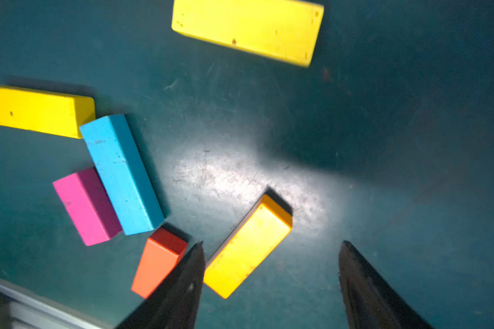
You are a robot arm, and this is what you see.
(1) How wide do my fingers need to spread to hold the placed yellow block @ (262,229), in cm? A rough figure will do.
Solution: 3 centimeters
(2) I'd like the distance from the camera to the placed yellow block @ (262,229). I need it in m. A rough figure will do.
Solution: 0.14 meters
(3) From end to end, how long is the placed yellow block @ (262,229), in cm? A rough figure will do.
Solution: 9 centimeters
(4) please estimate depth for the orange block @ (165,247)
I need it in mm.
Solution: 159 millimeters
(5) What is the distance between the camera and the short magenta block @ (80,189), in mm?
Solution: 158 millimeters
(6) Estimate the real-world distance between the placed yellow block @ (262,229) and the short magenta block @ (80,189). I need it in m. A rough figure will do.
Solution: 0.15 meters
